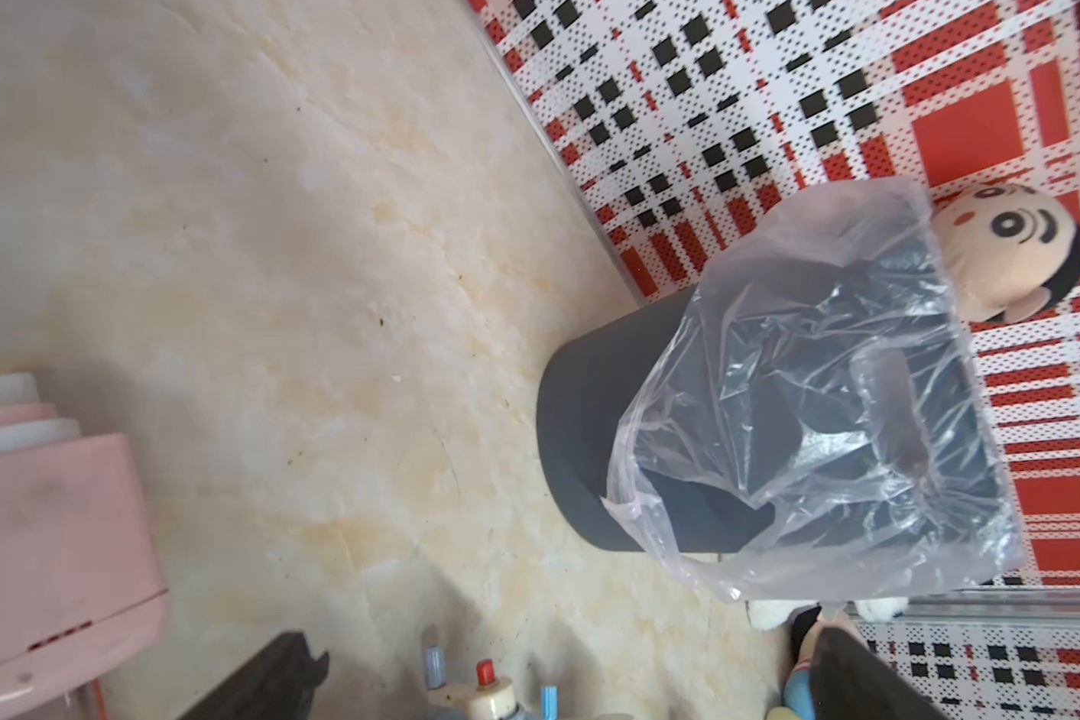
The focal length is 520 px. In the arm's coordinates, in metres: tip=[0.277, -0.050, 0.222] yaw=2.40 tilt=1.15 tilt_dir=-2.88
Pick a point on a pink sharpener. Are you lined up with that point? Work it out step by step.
Pink sharpener: pixel (14, 563)
Spot straight below the gripper: (170, 629)
Gap right in the image ≈ -0.063 m
Gap up in the image ≈ 0.018 m
Image right, in the arm's axes = (cos(yaw), sin(yaw)) = (cos(2.40), sin(2.40)) = (-0.737, 0.675)
Image up, in the arm's axes = (-sin(yaw), cos(yaw)) = (-0.675, -0.737)
Move = gap right * image right + gap up * image up = -0.063 * (-0.737, 0.675) + 0.018 * (-0.675, -0.737) = (0.034, -0.056) m
New position = tip + move = (0.277, -0.050) + (0.034, -0.056) = (0.311, -0.106) m
Distance to move = sqrt(0.034^2 + (-0.056)^2) = 0.066 m
Lined up (within 0.02 m)? 0.066 >= 0.02, so no
